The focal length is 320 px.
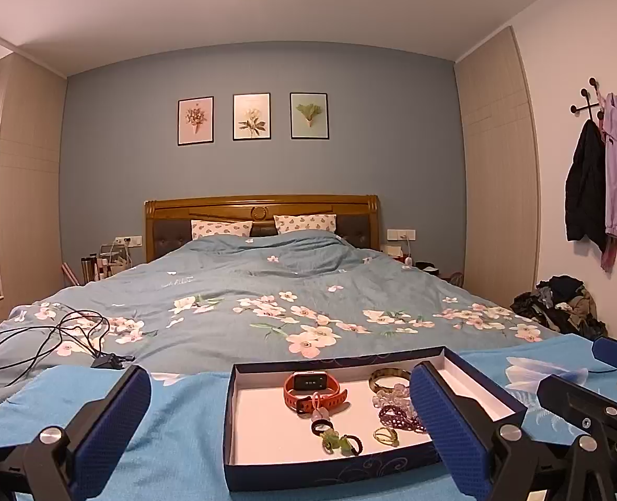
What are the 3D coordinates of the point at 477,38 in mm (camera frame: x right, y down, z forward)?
(1412, -1741, 1926)

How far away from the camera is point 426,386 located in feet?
0.324

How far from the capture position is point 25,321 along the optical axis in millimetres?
679

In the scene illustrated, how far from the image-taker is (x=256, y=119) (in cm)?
234.3

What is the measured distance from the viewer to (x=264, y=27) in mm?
2066

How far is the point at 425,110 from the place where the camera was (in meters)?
2.458

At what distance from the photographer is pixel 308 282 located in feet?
4.546

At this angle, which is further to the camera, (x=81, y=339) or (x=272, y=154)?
(x=272, y=154)

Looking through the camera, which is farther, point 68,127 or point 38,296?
point 68,127

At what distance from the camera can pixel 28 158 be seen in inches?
68.73

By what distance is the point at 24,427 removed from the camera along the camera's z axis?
20.0cm

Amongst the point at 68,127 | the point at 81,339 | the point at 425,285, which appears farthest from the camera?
the point at 68,127

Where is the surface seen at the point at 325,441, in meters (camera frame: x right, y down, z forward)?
(0.019, 0.175, 0.259)

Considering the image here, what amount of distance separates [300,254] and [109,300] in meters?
1.156

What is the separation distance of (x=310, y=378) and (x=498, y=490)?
13.23 inches

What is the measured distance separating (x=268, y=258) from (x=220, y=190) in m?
0.843

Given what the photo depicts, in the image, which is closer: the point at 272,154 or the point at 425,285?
the point at 425,285

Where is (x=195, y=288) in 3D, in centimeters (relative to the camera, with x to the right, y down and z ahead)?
(-37.8, 12.6, 102.6)

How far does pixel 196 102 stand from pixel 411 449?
104.52 inches

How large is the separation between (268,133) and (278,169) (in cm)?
30.0

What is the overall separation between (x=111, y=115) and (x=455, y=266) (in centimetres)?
326.3

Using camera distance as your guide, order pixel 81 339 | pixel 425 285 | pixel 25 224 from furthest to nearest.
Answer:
pixel 25 224, pixel 425 285, pixel 81 339

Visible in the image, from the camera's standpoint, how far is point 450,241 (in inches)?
102.34
